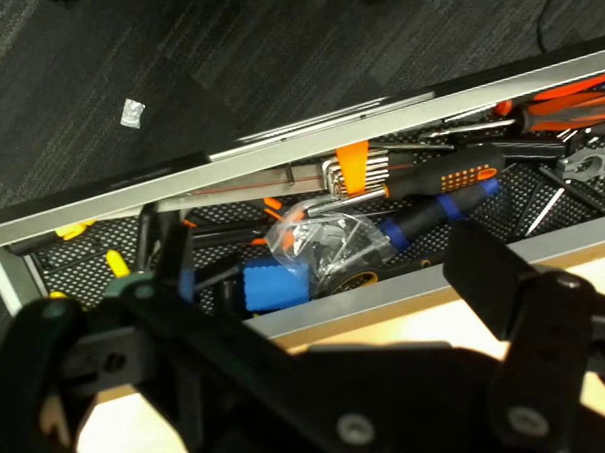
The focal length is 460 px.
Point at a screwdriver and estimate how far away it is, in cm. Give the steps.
Position in the image: (457, 168)
Edge pixels: (307, 213), (504, 157)
Size in pixels = √((504 - 307)² + (213 - 157)²) = 205 px
Actual size ≈ 19.2 cm
Distance = focal length · actual size / size in pixels = 460 · 19.2 / 205 = 43.1 cm
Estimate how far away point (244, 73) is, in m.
1.159
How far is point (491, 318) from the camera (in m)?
0.131
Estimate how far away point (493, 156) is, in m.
0.435
